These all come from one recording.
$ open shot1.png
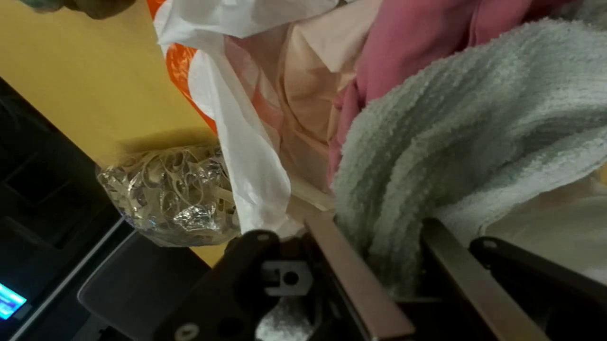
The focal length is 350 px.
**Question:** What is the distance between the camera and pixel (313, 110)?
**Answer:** 11.3 in.

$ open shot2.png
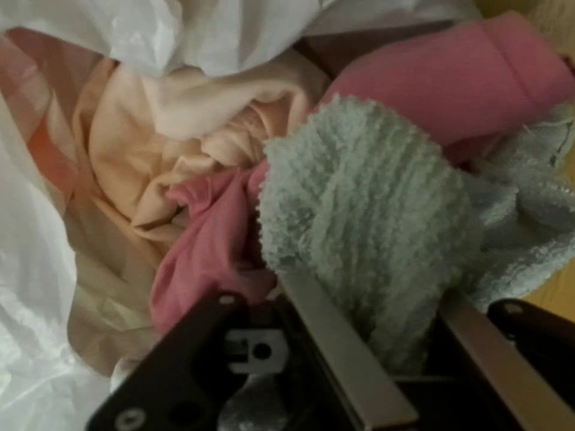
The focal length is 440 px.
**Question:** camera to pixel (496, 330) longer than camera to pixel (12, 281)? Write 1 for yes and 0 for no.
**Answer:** 0

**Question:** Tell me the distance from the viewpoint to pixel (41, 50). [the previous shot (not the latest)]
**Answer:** 17.3 in.

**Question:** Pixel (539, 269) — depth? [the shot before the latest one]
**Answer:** 3.9 in.

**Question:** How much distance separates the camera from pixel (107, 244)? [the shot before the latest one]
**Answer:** 90.2 in.

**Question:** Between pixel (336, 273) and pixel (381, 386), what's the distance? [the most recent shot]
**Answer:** 1.7 in.

